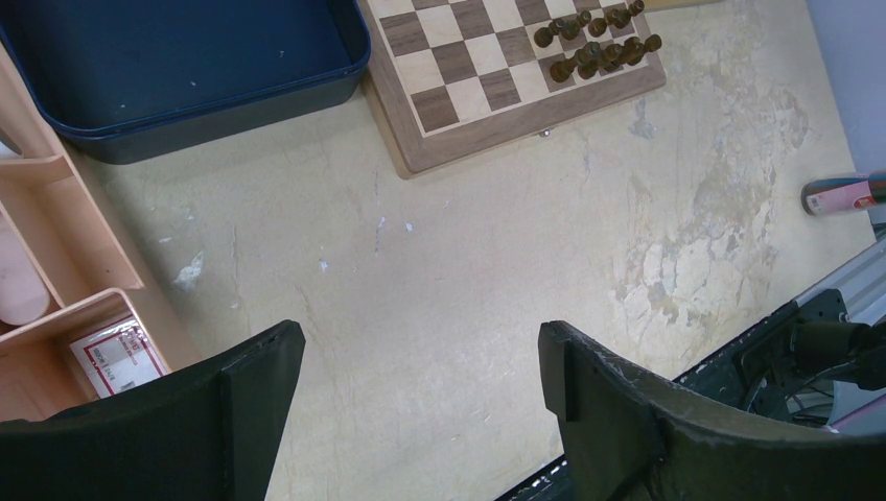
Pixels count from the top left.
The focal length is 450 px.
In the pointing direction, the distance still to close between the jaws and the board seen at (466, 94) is 247 millimetres.
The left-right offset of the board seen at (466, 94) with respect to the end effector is 21 millimetres to the right.
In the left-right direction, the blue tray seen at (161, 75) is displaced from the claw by 181 millimetres to the left.
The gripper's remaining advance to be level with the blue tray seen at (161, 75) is 202 millimetres.
